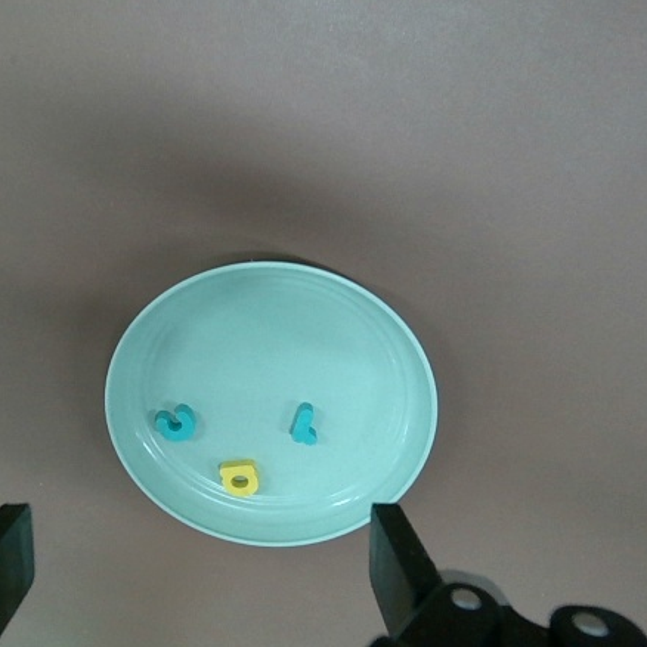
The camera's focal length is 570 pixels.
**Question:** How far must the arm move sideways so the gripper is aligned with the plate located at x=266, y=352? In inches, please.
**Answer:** 1.0 inches right

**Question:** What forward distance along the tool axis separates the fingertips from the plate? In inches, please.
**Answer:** About 7.4 inches

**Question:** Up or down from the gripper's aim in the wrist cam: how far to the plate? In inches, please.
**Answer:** 0.5 inches up

